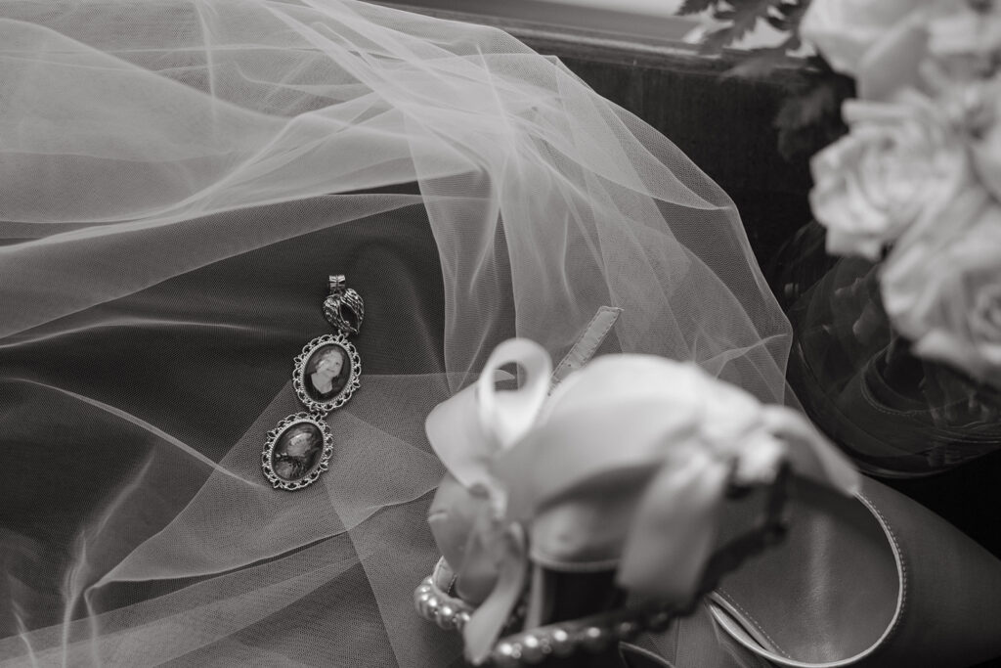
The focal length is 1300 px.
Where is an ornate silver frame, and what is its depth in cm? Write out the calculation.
Pixel: (302, 371)
Edges: (311, 411), (342, 334)
Size in pixels = √((342 − 311)² + (411 − 334)²) = 83 px
Physical size ≈ 2.7 cm
Distance = focal length × physical size / size in pixels = 1300 × 2.7 / 83 = 42.3 cm
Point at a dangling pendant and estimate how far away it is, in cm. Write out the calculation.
Pixel: (318, 395)
Edges: (285, 488), (351, 289)
Size in pixels = √((351 − 285)² + (488 − 289)²) = 210 px
Physical size ≈ 6.8 cm
Distance = focal length × physical size / size in pixels = 1300 × 6.8 / 210 = 42.1 cm
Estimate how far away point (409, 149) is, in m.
0.42
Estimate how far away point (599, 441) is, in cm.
29.2
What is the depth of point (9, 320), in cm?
39.3
